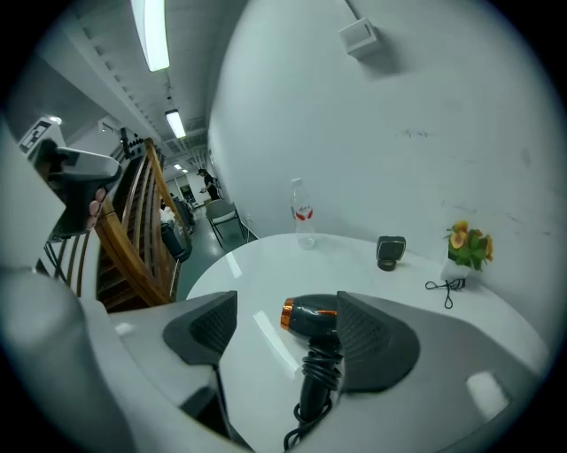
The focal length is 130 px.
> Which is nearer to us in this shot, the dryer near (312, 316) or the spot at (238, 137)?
the dryer near (312, 316)
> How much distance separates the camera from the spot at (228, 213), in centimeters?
207.2 cm
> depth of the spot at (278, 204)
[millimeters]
903 mm
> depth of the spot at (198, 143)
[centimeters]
306.5 cm
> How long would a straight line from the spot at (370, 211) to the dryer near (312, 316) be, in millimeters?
362 mm
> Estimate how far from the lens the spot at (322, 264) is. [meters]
0.383 m
